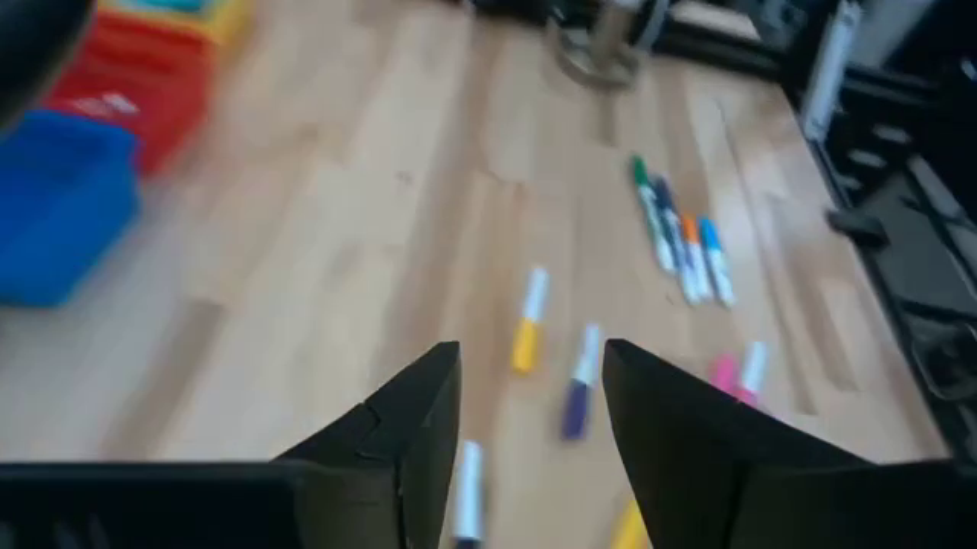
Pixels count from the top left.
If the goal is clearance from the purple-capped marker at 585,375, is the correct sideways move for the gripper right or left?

Left.

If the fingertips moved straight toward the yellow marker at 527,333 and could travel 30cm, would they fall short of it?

No.

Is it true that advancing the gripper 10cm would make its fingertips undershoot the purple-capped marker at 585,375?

Yes.

